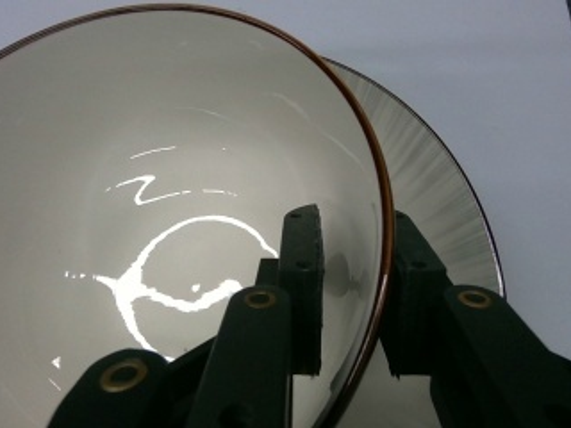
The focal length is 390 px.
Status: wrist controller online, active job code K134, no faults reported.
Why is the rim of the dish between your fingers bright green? The rim of that dish is brown, not bright green.
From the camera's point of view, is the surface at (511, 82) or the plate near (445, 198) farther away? the surface at (511, 82)
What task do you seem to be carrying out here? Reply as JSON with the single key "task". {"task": "gripping a dish by its rim"}
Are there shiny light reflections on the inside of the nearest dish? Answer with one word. Yes
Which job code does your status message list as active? The active job code is K134.
